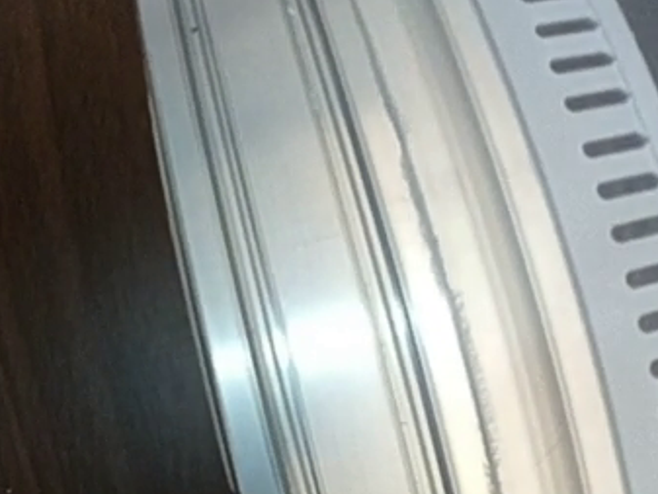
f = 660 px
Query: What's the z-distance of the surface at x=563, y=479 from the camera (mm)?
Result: about 138 mm
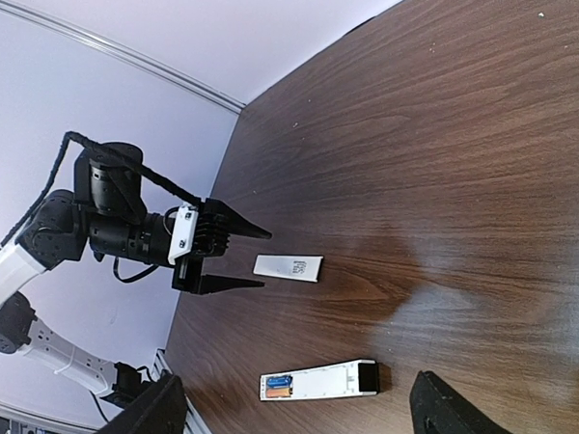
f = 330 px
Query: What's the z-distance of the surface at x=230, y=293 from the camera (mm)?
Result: about 529 mm
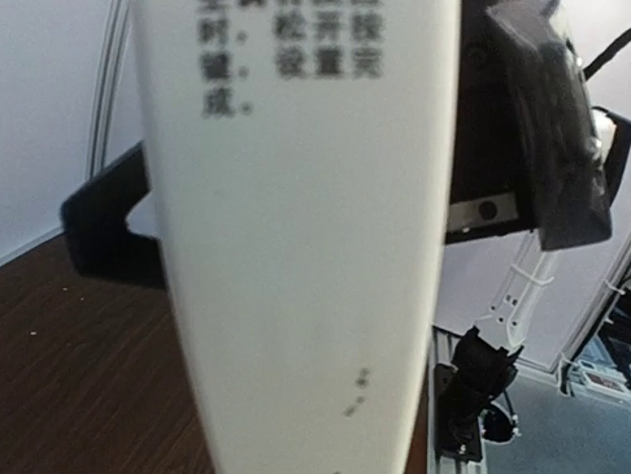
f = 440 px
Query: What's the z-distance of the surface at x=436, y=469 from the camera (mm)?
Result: about 485 mm
